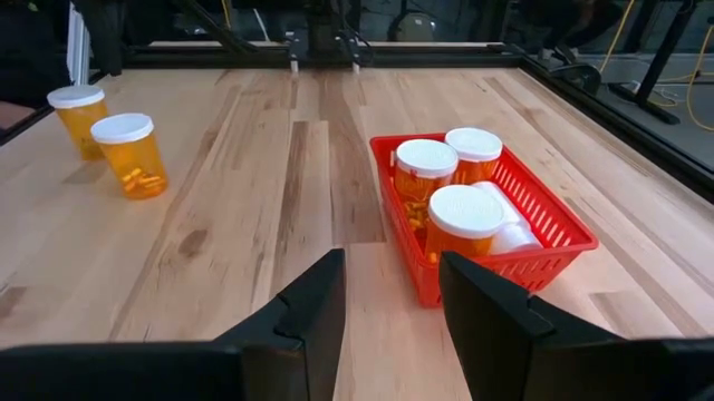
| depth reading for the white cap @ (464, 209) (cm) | 21.8 |
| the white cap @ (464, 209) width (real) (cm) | 4.4 |
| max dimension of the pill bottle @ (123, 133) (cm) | 7.5 |
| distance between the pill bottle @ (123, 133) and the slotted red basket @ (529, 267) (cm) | 32.0 |
